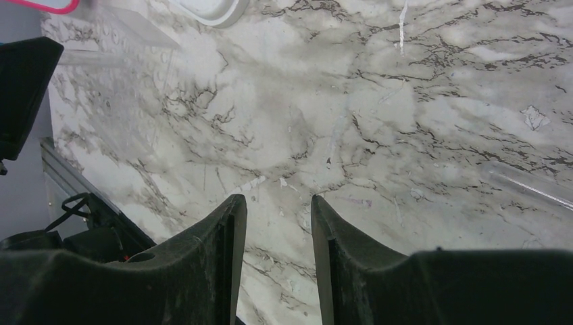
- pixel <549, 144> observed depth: 0.138 meters
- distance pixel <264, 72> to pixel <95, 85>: 0.287 meters
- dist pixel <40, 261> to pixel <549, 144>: 0.186 meters
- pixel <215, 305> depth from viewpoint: 0.089 meters
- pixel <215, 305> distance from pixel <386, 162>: 0.135 meters
